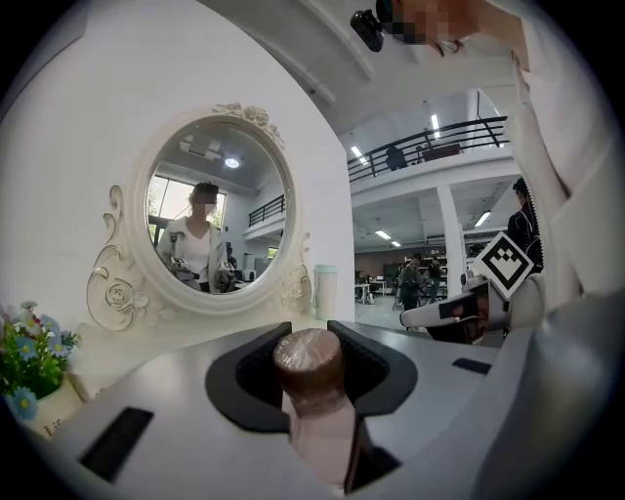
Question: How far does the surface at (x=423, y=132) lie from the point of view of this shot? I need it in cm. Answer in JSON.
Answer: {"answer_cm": 206.7}

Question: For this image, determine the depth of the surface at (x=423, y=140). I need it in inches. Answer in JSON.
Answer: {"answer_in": 85.0}

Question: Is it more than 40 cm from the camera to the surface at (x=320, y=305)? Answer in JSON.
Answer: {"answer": true}

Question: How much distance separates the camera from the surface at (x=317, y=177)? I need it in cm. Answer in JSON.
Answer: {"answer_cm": 69.7}

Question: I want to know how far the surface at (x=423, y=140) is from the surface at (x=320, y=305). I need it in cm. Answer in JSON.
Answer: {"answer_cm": 375.3}

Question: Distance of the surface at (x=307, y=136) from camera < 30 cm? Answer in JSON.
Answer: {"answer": false}

